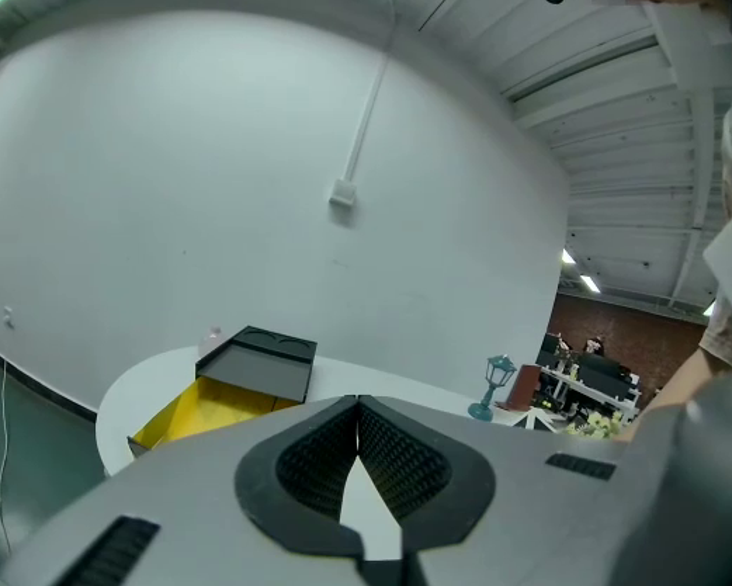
- Is the camera more than 180 cm away from the small box seen at (343,193)? Yes or no?
- no
- which is deeper pixel (322,373) or pixel (521,235)
Reply in plain English.
- Pixel (521,235), it's more distant.
- Pixel (215,232) vs pixel (373,325): is the first one nearer the camera? Yes or no?
- yes
- Find the distance between pixel (284,191) and the camera. A rough figure will do. Reply in plain English.
- 72 cm, roughly.
- the depth at pixel (339,193)? A rough figure will do. Reply in plain English.
- Looks like 75 cm.
